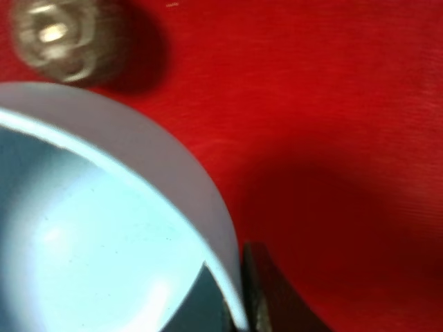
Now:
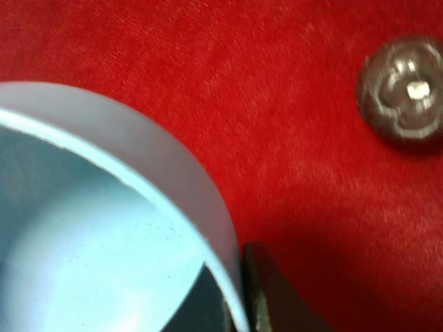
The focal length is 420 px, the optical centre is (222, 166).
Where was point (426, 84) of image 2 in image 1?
[59, 26]
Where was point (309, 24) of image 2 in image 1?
out of view
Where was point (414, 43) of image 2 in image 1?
out of view
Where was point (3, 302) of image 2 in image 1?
out of view
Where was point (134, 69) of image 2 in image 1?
out of view
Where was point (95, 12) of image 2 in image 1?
out of view
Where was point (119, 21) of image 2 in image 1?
out of view
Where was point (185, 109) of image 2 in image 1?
out of view
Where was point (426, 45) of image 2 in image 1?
out of view
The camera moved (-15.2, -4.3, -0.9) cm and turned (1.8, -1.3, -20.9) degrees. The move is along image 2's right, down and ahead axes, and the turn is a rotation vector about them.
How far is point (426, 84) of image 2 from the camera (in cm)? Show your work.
In image 1: (59, 26)
Lens distortion: small
With the camera's turn undone = (59, 26) rotated by (-1.8, 1.3, 20.9) degrees = (128, -5)
Parallax in x = 128 − 426 = -298 px
Pixels from centre = 128 − 222 = -94 px
Depth = (focal length × move right − pixels from centre × move ahead) ÷ parallax = (420 × (-15.2) − (-94) × (-0.9)) ÷ (-298) = (-6384 − 84.6) ÷ (-298) = -6468.6 ÷ (-298) = 21.7 cm
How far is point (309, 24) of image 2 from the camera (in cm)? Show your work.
In image 1: out of view, so can't triangulate
Depth ≈ 27.4 cm
